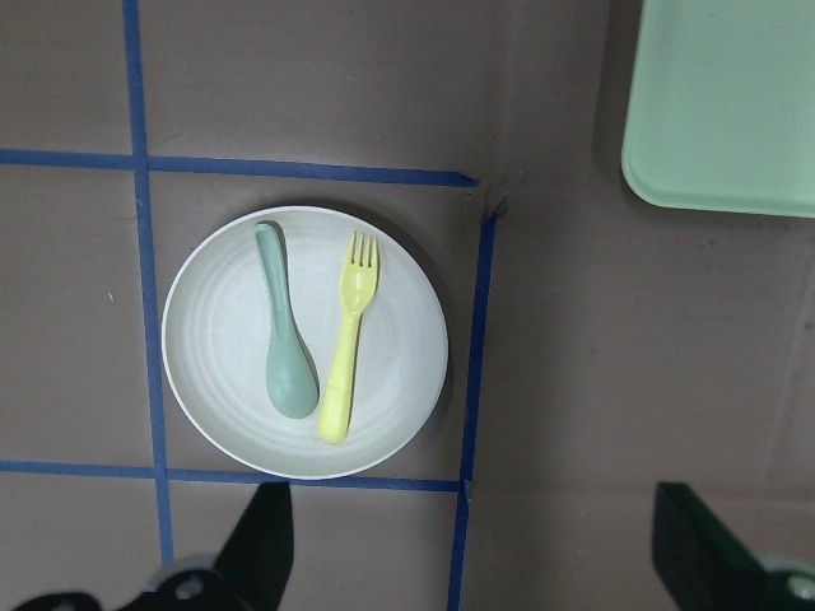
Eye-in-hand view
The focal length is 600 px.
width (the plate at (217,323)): 202 millimeters
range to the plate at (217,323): 434 millimeters
